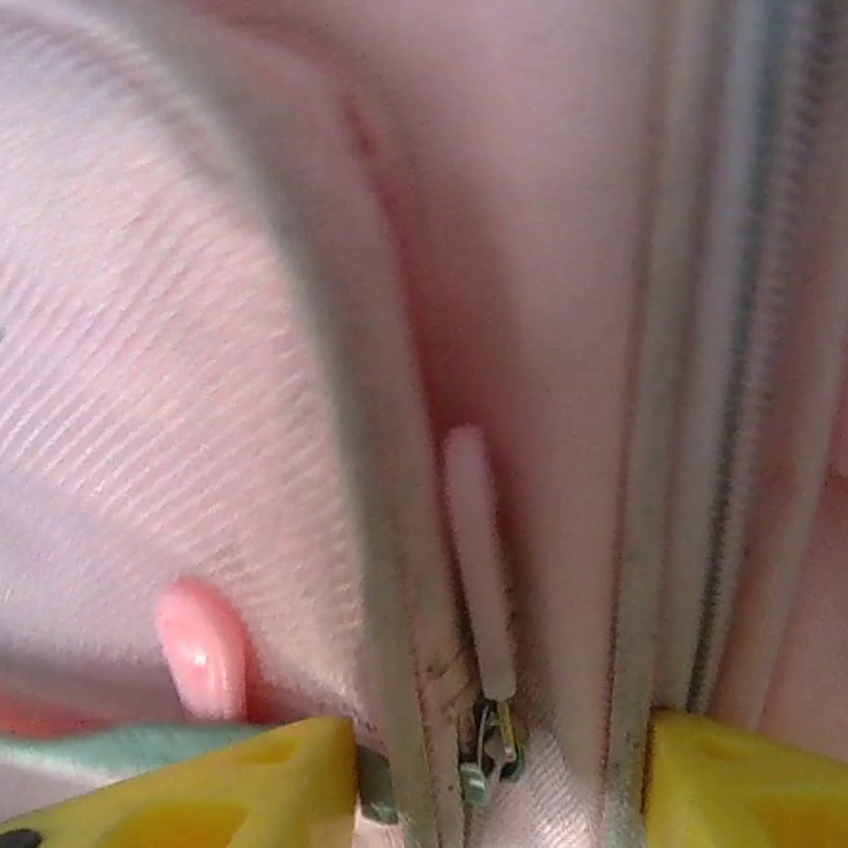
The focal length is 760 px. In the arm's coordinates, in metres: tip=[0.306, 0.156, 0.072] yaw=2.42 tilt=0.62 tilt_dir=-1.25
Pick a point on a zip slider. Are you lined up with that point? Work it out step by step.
Zip slider: pixel (492, 741)
Spot straight below the gripper: (497, 750)
Error right in the picture ≈ -0.002 m
Error up in the picture ≈ -0.001 m
Picture right, in the arm's axes = (cos(yaw), sin(yaw)) = (cos(2.42), sin(2.42)) = (-0.751, 0.661)
Picture up, in the arm's axes = (-sin(yaw), cos(yaw)) = (-0.661, -0.751)
Move = error right × picture right + error up × picture up = -0.002 × (-0.751, 0.661) + (-0.001) × (-0.661, -0.751) = (0.002, -0.001) m
New position = tip + move = (0.306, 0.156) + (0.002, -0.001) = (0.308, 0.155) m
Distance to move = √(0.002² + (-0.001)²) = 0.002 m
Lined up (within 0.02 m)? 0.002 < 0.02, so yes
